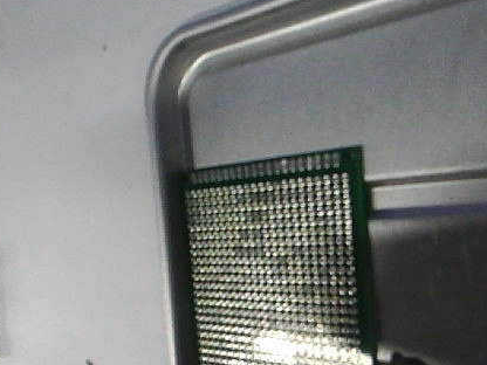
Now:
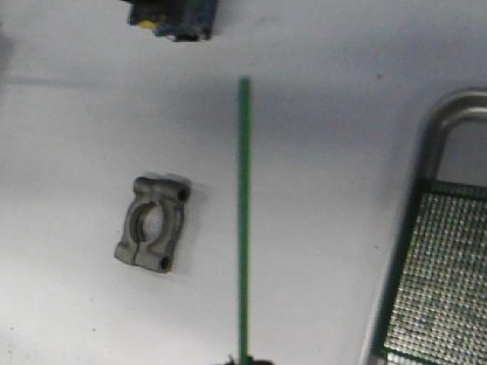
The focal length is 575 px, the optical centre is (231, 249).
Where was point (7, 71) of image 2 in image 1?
out of view
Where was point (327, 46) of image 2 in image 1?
[48, 27]
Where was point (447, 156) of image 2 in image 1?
[197, 131]
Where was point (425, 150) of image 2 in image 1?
[166, 132]
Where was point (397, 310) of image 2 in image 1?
[204, 356]
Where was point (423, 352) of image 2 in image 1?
out of view
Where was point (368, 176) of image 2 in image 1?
[132, 183]
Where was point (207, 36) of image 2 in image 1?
out of view
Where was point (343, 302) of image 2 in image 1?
[155, 356]
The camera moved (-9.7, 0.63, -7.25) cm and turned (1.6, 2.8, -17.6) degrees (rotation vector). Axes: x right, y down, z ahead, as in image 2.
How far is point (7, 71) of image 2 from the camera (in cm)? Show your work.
Same point in image 1: out of view, so can't triangulate
Estimated depth ~ 46.2 cm
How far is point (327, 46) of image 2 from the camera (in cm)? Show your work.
Same point in image 1: (48, 27)
Lens distortion: small
Without the rotation = (48, 27) rotated by (-1.6, -2.8, 17.6) degrees = (93, -7)
Parallax in x = 93 - 327 = -234 px
Pixels from centre = 93 - 231 = -138 px
Depth = (focal length * move right - pixels from centre * move ahead) / parallax = (575 * (-9.7) - (-138) * (-7.25)) / (-234) = (-5577.5 - 1000.5) / (-234) = -6578 / (-234) = 28.1 cm
